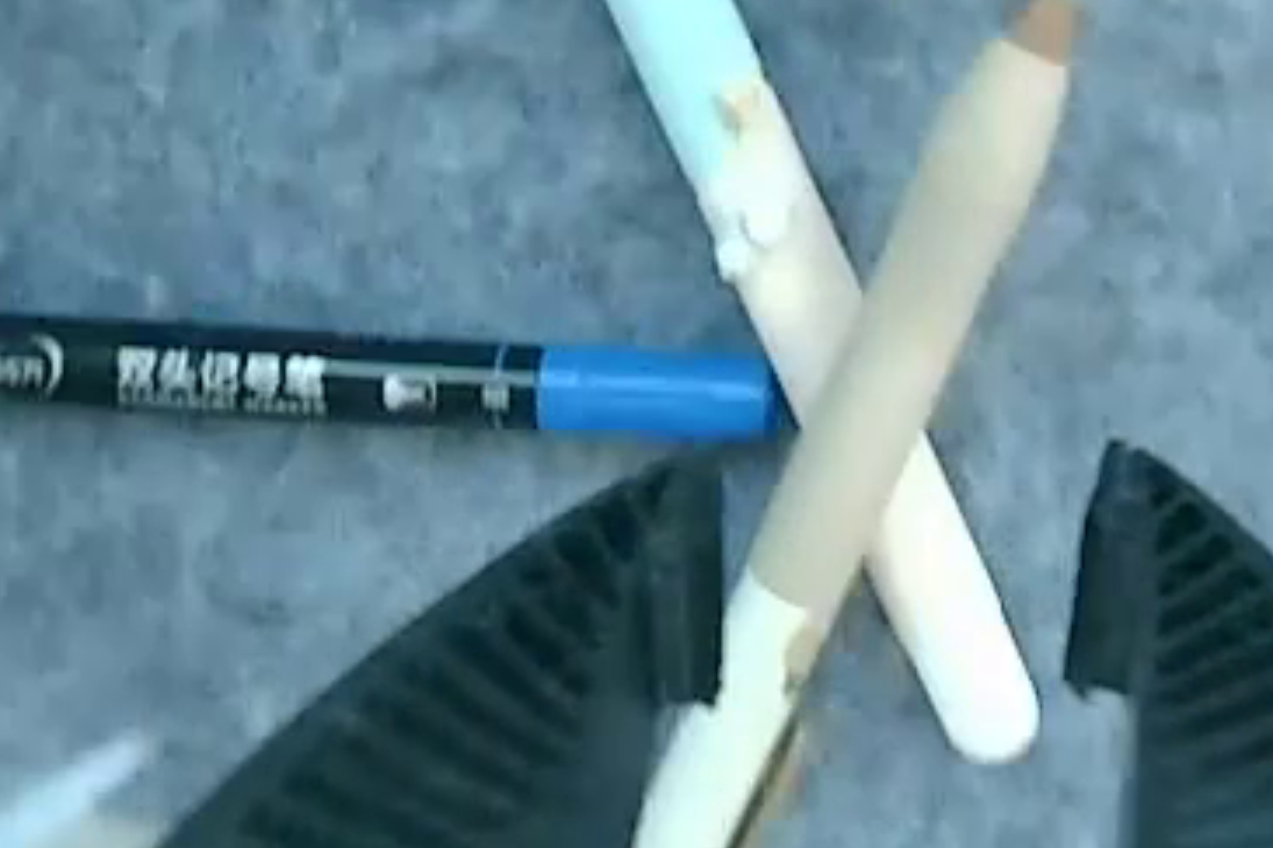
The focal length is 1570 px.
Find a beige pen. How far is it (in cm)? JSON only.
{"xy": [964, 207], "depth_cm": 15.7}
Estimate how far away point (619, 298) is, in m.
0.18
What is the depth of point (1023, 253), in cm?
17.3
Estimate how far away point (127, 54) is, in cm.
18.3
